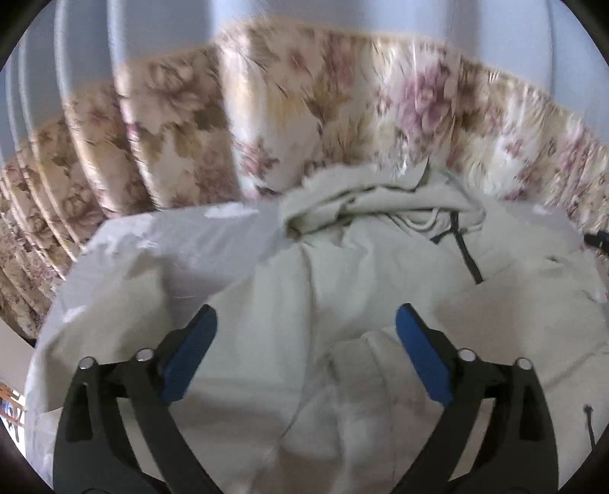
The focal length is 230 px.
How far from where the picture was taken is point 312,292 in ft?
0.620

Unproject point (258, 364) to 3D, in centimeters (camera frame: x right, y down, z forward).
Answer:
(-3.2, 8.5, 14.7)

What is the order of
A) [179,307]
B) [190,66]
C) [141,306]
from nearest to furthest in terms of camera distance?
[141,306] < [179,307] < [190,66]

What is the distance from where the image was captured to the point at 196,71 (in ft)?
0.905

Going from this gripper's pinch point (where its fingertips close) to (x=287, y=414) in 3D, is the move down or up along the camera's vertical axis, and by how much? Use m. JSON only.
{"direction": "down", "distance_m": 0.075}

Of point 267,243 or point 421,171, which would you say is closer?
point 267,243

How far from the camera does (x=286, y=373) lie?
0.469ft

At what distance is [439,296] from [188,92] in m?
0.442

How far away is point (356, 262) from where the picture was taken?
20.3cm

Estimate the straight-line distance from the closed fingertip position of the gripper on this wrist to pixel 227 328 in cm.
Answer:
7.9

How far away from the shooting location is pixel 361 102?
33.3 centimetres

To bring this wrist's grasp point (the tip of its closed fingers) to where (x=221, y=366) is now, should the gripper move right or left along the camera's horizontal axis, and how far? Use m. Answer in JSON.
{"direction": "left", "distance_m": 0.060}

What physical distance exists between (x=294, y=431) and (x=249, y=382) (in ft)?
0.153

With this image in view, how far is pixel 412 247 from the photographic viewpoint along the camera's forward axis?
213 millimetres

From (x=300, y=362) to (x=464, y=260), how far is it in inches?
7.59

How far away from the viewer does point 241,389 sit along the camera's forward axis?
0.433 ft

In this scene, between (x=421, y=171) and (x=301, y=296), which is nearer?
(x=301, y=296)

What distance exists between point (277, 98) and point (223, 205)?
6.74 inches

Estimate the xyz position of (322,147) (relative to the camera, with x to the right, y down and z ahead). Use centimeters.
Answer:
(2.8, -15.1, 34.8)

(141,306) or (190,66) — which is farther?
(190,66)

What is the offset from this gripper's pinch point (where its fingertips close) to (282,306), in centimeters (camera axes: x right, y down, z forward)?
(-1.7, 1.5, 4.9)

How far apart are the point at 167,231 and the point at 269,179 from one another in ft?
0.538

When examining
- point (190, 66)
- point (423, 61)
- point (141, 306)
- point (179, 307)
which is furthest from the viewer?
point (190, 66)

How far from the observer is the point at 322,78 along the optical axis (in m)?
0.273

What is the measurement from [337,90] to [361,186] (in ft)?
0.633

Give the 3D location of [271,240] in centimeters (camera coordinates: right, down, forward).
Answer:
(-3.8, -0.3, 26.6)

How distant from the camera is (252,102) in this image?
24.0cm
